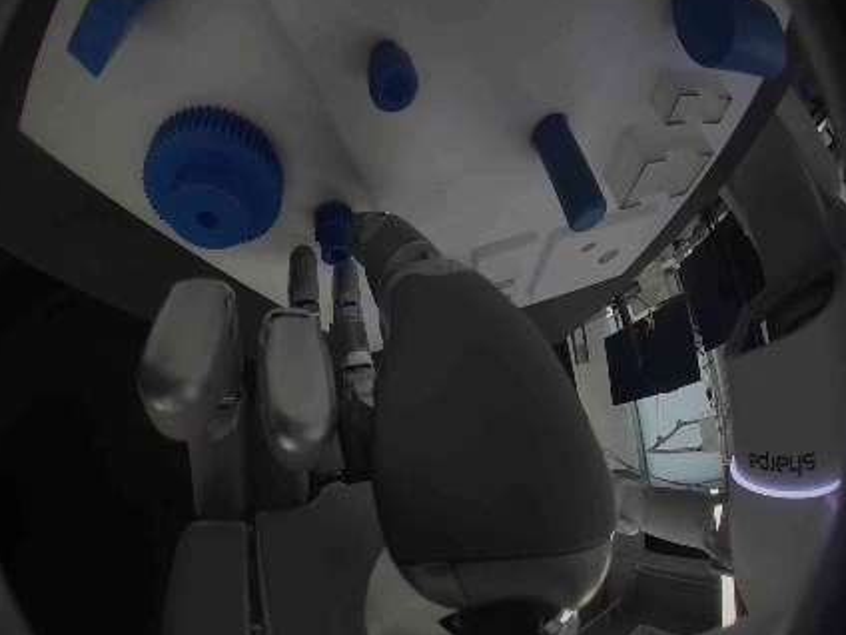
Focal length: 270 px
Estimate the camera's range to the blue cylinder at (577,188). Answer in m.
0.079
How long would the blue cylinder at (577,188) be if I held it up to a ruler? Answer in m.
0.039
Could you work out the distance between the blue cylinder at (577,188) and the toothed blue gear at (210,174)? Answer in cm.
13.2
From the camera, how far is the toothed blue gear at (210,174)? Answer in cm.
7.8
